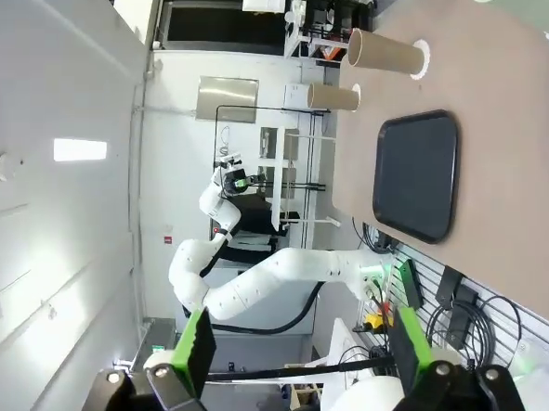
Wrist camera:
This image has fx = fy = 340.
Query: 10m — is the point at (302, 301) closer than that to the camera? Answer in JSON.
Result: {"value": true}
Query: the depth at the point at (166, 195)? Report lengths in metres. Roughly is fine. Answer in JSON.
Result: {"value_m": 4.5}
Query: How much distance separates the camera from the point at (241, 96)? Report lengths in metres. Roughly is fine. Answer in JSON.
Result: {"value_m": 4.3}
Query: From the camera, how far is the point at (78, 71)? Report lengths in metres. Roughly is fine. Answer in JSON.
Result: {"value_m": 2.5}
